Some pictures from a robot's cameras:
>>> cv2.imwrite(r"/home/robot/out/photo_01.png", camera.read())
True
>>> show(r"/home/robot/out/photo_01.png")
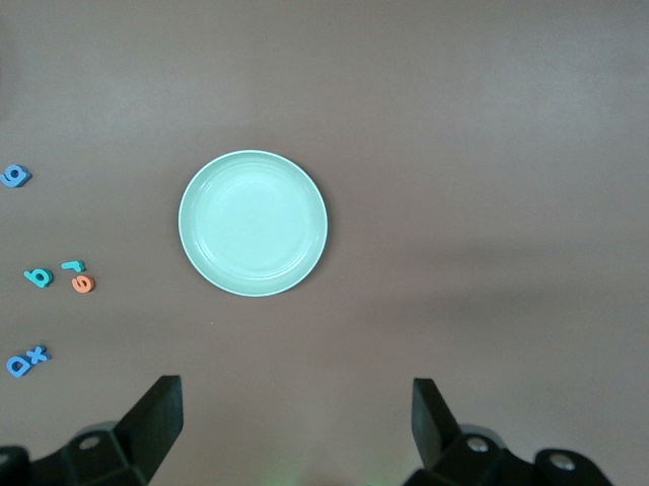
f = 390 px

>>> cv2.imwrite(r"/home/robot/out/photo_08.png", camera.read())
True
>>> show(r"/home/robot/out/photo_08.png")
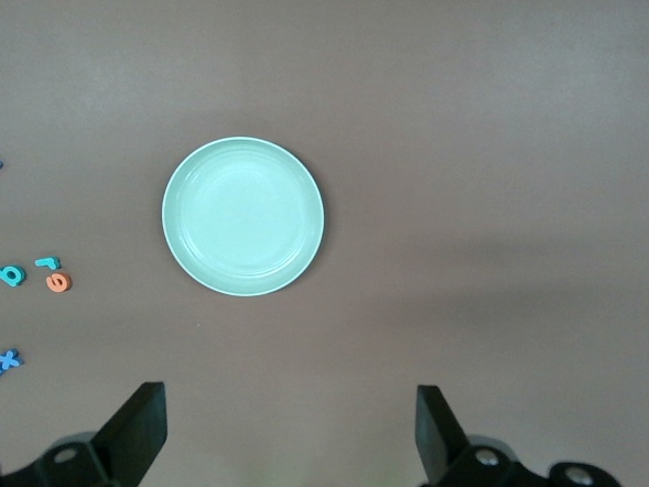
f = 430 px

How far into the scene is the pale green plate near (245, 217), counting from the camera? Estimated at 543 mm.
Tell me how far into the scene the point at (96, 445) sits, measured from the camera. 114 mm or so.
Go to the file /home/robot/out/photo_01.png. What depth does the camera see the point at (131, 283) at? Approximately 567 mm.
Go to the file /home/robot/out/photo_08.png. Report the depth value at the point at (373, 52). Close to 510 mm.
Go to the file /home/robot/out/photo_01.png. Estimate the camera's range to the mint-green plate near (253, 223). Roughly 543 mm from the viewpoint.
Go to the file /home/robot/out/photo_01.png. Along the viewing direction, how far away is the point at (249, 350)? Approximately 591 mm.
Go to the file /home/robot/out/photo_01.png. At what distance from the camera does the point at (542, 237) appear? Depth: 560 mm.
